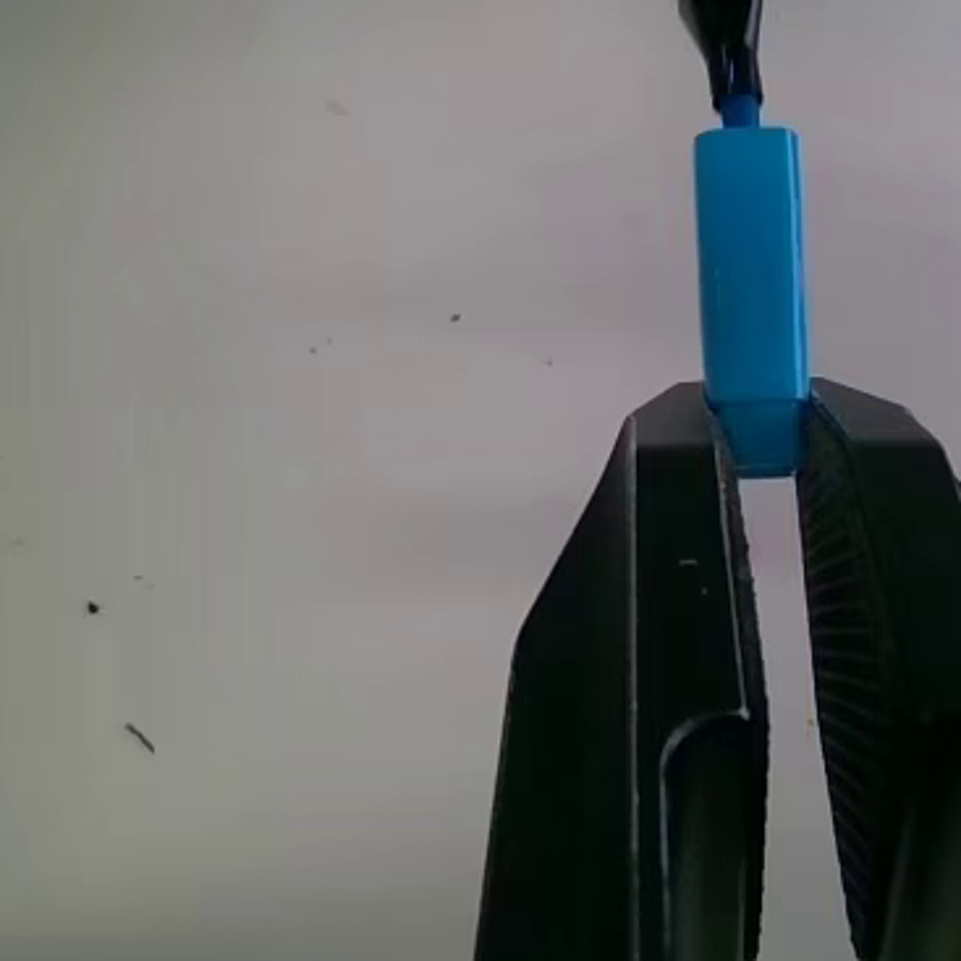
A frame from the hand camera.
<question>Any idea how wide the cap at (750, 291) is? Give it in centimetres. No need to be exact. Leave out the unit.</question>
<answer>1</answer>
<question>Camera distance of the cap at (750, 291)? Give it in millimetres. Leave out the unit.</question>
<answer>100</answer>
